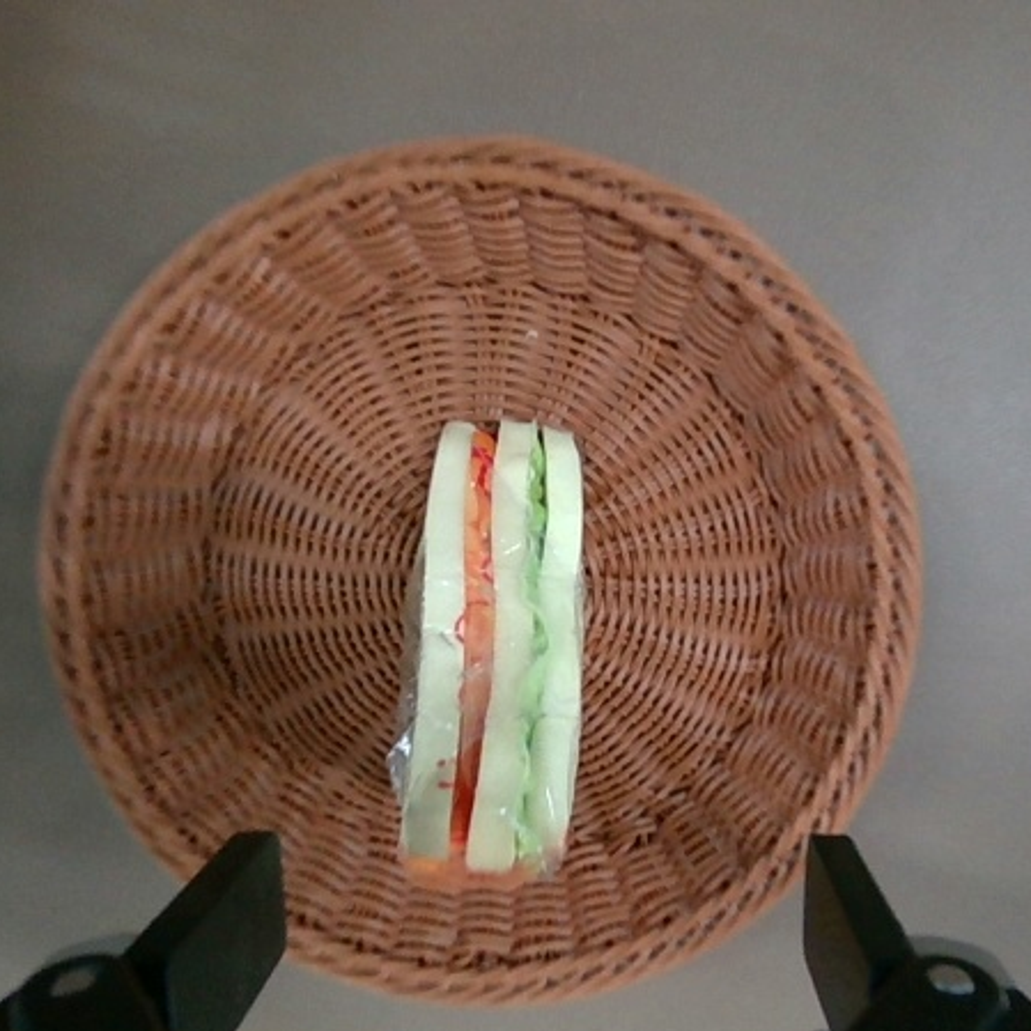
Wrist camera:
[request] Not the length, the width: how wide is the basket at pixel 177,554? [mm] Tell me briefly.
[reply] The basket at pixel 177,554 is approximately 289 mm in width.
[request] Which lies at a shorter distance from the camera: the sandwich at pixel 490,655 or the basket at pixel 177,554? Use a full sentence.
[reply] Out of the sandwich at pixel 490,655 and the basket at pixel 177,554, closest to the camera is the sandwich.
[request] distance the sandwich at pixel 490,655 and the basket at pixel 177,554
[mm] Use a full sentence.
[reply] The basket at pixel 177,554 lies at a distance from the sandwich at pixel 490,655 of about 146 mm.
